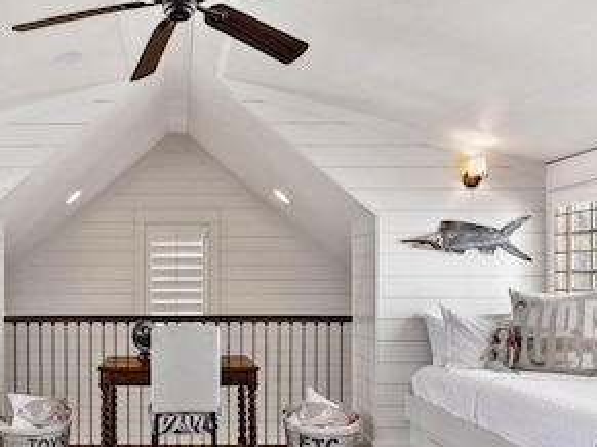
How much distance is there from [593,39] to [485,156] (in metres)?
1.72

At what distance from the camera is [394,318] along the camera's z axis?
15.3 feet

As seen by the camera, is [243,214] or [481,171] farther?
[243,214]

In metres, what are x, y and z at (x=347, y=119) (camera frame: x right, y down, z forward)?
(0.32, -0.74, 4.74)

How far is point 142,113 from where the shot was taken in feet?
17.5

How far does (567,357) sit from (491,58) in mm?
1871

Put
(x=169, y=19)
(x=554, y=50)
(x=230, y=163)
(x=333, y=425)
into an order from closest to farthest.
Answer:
1. (x=169, y=19)
2. (x=554, y=50)
3. (x=333, y=425)
4. (x=230, y=163)

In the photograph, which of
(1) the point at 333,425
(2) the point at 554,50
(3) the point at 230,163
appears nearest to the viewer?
(2) the point at 554,50

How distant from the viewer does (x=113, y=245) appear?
6471 mm

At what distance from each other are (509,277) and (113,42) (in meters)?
3.28

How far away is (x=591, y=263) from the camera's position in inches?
178

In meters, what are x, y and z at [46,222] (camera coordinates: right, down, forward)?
(-2.51, -0.02, 5.75)

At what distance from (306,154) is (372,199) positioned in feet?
1.94

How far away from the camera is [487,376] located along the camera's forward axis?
3925 mm

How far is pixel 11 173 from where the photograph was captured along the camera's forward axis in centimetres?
425

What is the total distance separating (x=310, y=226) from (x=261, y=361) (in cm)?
161

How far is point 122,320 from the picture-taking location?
519cm

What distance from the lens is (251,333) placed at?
6619mm

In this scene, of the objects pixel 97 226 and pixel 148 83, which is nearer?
pixel 148 83

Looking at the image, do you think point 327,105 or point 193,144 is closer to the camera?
point 327,105

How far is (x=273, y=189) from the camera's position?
6.04 meters

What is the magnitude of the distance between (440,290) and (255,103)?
193cm

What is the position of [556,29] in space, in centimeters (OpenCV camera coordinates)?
(113, -86, 318)
